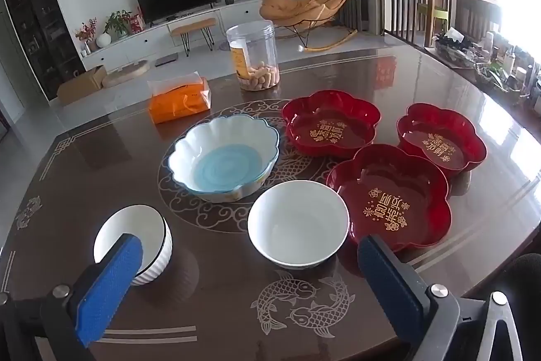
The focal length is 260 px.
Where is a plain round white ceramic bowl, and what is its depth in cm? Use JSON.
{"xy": [298, 220], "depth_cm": 30.3}
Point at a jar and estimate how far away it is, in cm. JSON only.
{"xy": [252, 44], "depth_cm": 53.6}
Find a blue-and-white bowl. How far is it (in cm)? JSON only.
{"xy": [223, 160], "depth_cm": 43.2}
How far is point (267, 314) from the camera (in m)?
0.251
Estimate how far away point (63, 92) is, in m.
2.335
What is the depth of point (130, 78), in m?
2.384
